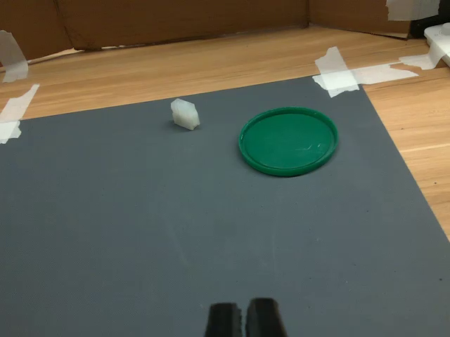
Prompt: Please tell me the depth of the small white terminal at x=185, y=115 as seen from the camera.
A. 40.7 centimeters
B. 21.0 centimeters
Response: A

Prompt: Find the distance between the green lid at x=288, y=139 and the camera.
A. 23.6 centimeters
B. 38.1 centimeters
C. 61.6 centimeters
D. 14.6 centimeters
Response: B

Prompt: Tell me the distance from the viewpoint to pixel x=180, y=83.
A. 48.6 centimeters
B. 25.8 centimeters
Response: A

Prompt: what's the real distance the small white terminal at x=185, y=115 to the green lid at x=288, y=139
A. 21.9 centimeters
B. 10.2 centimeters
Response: B

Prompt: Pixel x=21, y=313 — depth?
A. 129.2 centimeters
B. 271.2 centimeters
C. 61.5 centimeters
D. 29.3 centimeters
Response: D

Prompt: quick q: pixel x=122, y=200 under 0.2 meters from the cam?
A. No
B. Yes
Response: A

